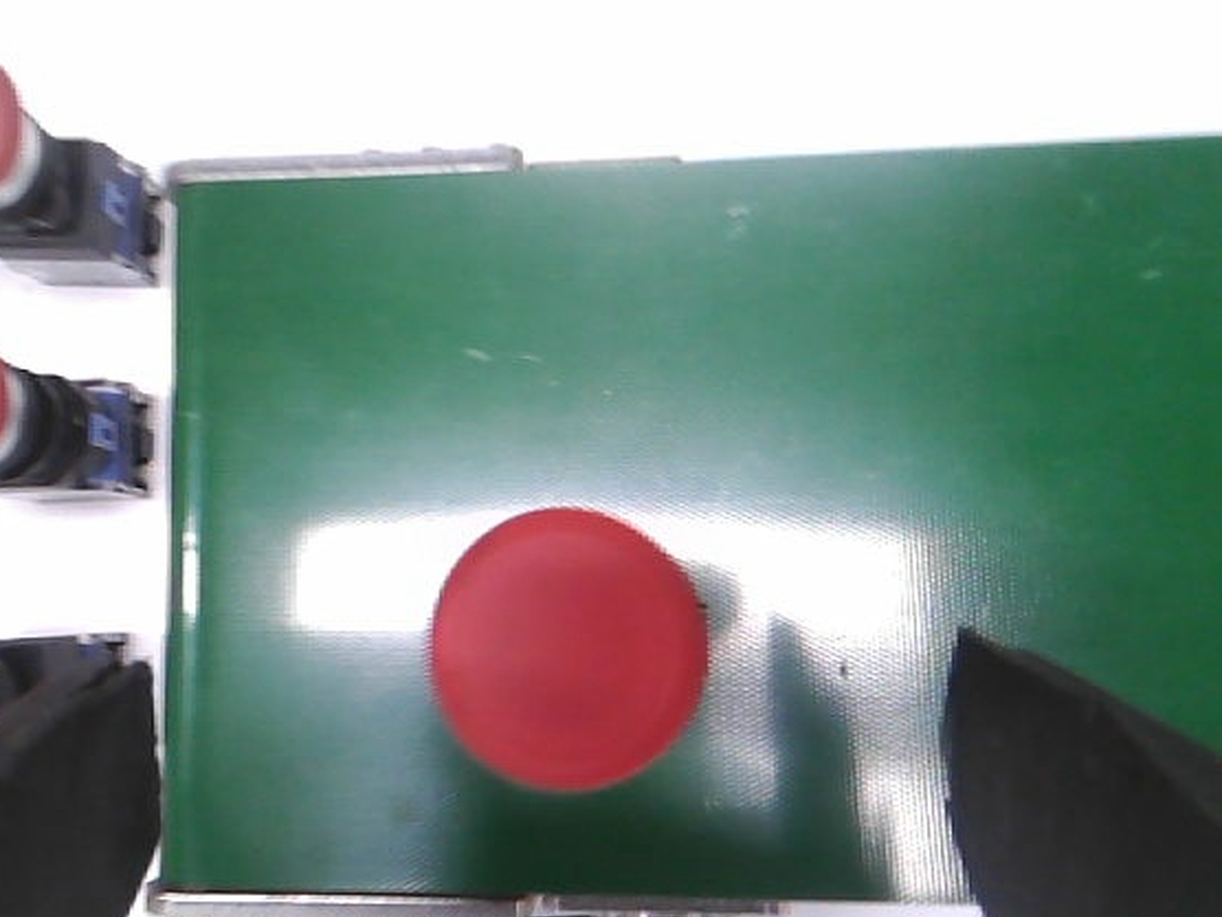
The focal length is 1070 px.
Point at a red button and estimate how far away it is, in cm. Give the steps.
Position in the image: (570, 638)
Edges: (569, 509), (569, 790)
Size in the image = 790 − 509 = 281 px
Physical size ≈ 3.6 cm
Depth = focal length × physical size / size in the image = 1070 × 3.6 / 281 = 13.7 cm
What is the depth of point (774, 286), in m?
0.219
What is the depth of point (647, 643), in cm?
13.8
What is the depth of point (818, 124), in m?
0.293
